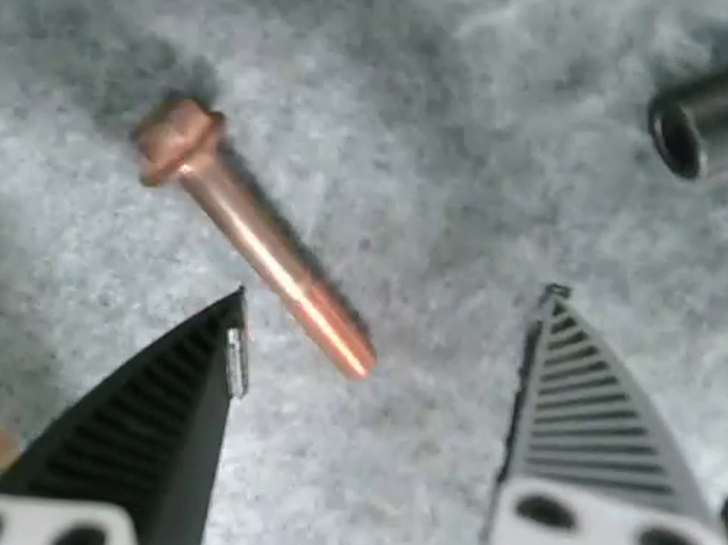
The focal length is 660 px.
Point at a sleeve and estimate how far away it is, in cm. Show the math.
Position in the image: (701, 121)
Edge pixels: (690, 80), (724, 170)
Size in pixels = sqrt((724 - 690)^2 + (170 - 80)^2) = 96 px
True size ≈ 1.9 cm
Depth = focal length * true size / size in pixels = 660 * 1.9 / 96 = 13.1 cm
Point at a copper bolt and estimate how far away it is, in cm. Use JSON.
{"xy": [250, 232], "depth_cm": 13.8}
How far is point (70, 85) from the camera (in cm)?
13.2
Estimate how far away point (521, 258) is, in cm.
14.8
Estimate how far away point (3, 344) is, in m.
0.152
